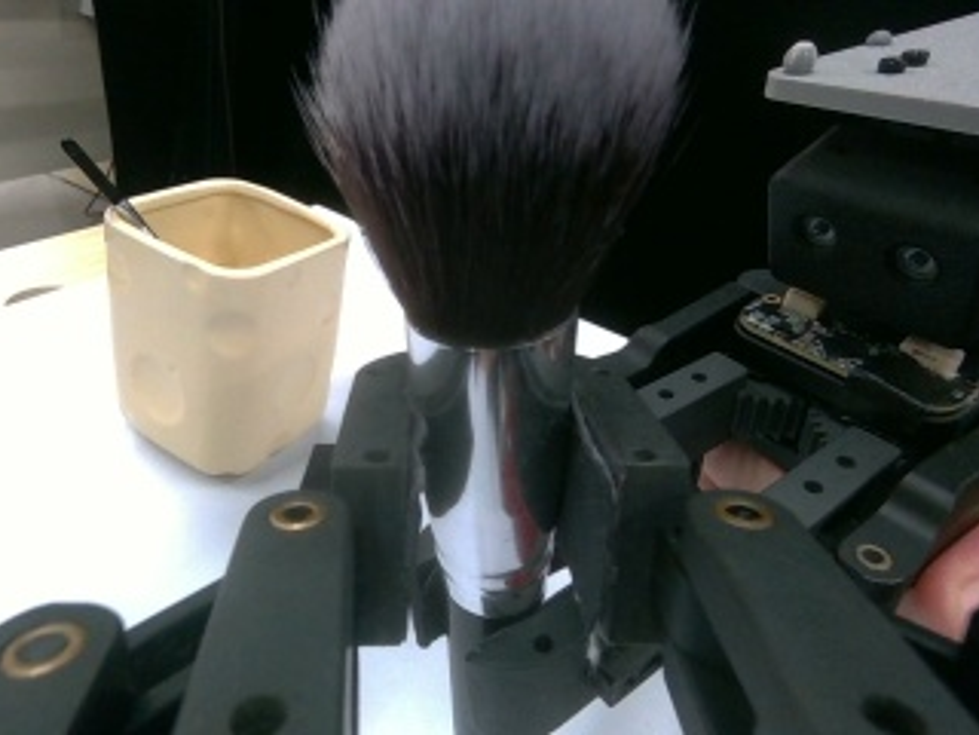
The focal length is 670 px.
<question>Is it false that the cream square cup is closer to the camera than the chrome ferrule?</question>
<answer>yes</answer>
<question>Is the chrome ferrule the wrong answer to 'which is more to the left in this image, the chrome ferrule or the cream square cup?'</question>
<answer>yes</answer>
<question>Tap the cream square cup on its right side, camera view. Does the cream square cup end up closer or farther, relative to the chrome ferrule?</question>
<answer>farther</answer>
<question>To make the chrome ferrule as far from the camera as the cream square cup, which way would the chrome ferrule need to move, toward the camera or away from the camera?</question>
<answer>away from the camera</answer>
